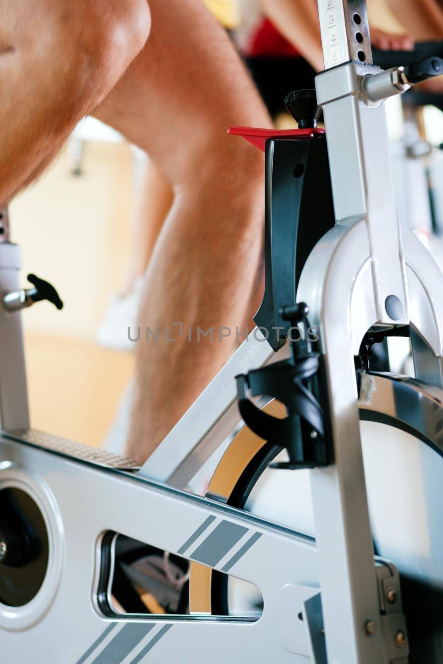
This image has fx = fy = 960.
Give me the range from the camera to the red adjustment lever. Reply in plain English.
Answer: The red adjustment lever is at a depth of 943 millimetres.
Which is farther out, point x=123, y=5 or point x=176, y=257? Reply in plain English.
Answer: Comparing point x=123, y=5 with point x=176, y=257, the object at greater depth is point x=176, y=257.
Along the viewing direction, how far away is point x=399, y=449? Reply in plain English.
Answer: The distance between the lens and point x=399, y=449 is 936 millimetres.
Not the pixel distance, the real one: how far is the red adjustment lever located at x=271, y=133 from point x=399, y=449? Reply in plain English.
Answer: Measured point to point, the red adjustment lever located at x=271, y=133 and point x=399, y=449 are 334 millimetres apart.
quick q: point x=116, y=17 under 520 millimetres from the cam? True or false?
Answer: false
